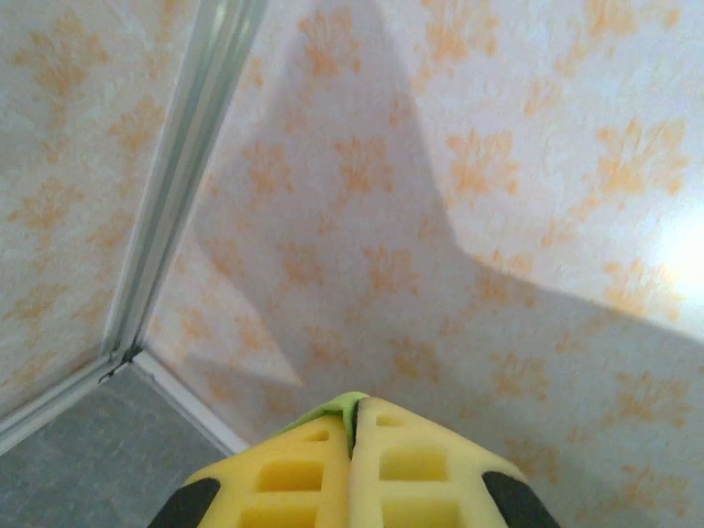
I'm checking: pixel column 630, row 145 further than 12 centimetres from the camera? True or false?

true

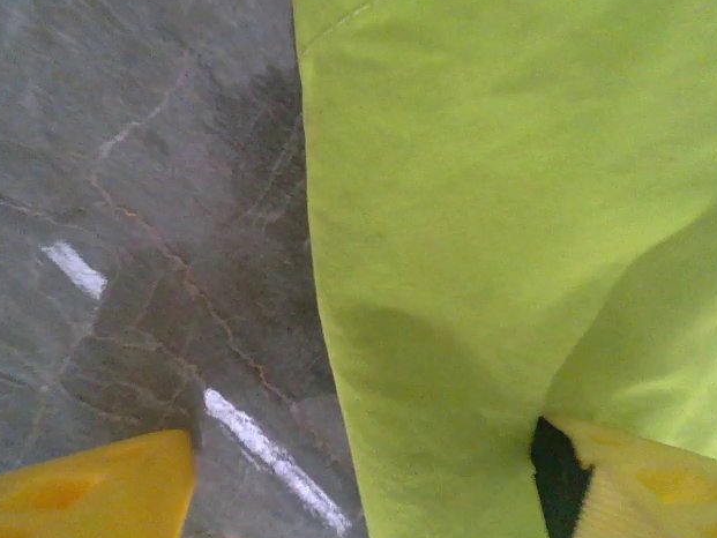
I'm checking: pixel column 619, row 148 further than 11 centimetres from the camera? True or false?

false

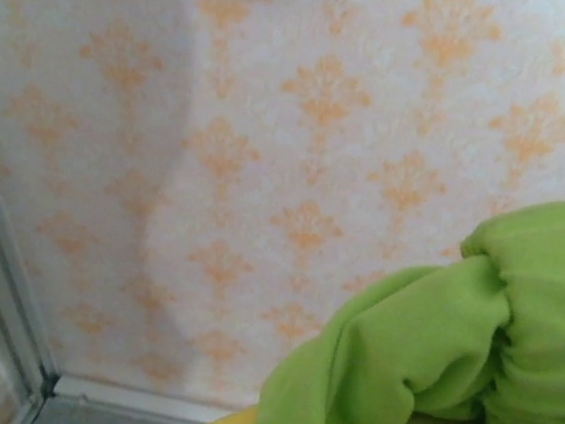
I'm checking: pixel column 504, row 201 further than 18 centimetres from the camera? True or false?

true

